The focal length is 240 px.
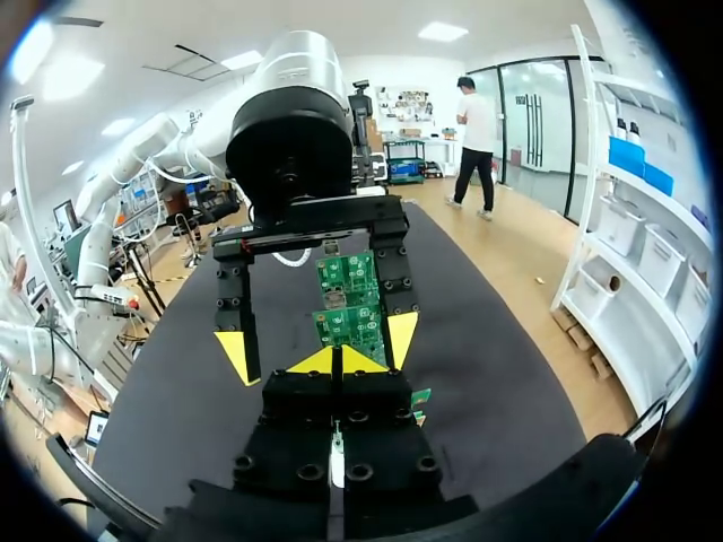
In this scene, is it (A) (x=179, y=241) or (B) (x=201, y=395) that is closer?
(B) (x=201, y=395)

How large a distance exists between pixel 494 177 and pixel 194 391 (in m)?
4.477

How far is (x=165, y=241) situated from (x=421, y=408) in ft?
13.941

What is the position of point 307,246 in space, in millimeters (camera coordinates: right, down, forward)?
(-29, -12, 174)

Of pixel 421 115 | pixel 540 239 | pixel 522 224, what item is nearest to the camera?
pixel 540 239

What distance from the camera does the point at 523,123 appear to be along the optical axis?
250.2cm

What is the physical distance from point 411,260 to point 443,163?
14.147 ft

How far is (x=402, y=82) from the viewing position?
319.7 centimetres

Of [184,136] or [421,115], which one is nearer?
[184,136]

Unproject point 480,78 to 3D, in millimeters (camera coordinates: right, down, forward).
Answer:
(2475, -3422, 2874)

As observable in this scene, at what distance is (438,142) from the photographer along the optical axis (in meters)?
3.772

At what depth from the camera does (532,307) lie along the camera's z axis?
1.181 metres

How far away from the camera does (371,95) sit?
3.301 meters

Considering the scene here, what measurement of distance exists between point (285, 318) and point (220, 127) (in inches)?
11.93

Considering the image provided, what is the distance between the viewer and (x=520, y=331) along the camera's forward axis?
27.8 centimetres

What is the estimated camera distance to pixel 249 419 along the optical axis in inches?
8.89

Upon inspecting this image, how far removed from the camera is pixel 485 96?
301.5 centimetres
